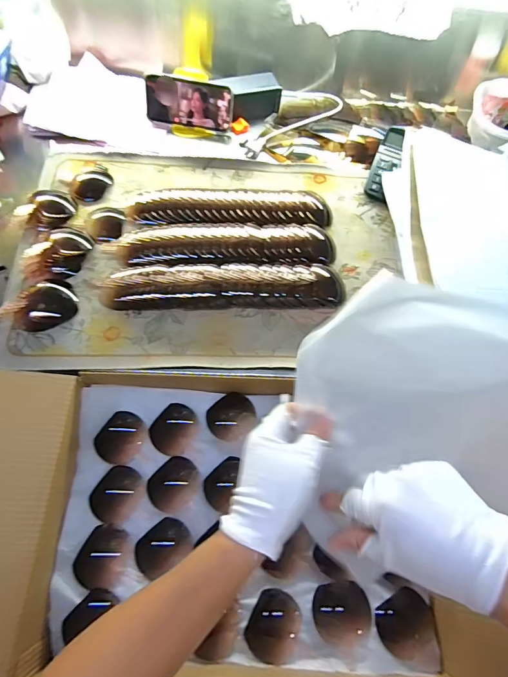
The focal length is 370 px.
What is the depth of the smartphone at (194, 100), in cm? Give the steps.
Opposite edges: (146, 97), (233, 109)
Physical size across the line of sight: about 15.6 cm
Apparent size = sqrt((233 - 146)^2 + (109 - 97)^2) = 88 px
Distance = focal length * physical size / apparent size = 370 * 15.6 / 88 = 65.6 cm
